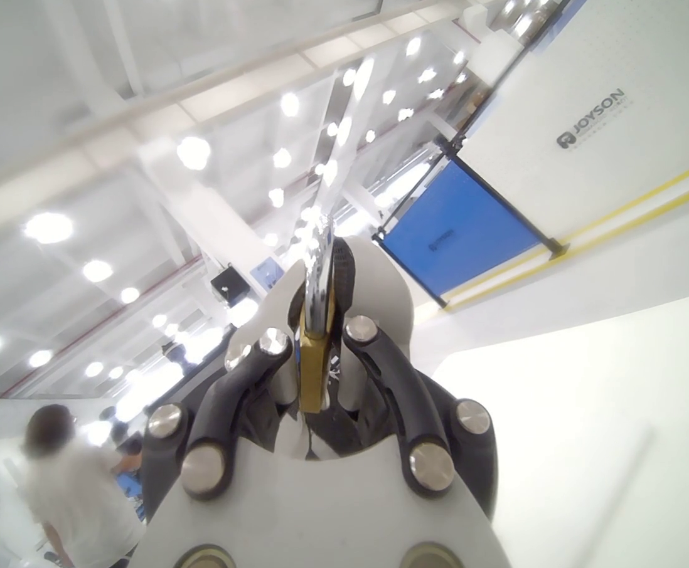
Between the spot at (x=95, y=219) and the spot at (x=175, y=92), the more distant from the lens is the spot at (x=95, y=219).
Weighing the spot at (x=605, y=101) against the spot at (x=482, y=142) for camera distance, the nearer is the spot at (x=605, y=101).
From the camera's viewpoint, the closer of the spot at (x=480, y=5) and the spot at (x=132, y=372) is the spot at (x=480, y=5).
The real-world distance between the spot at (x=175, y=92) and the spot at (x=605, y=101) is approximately 3.00 m.
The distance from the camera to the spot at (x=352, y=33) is 3.09 m.
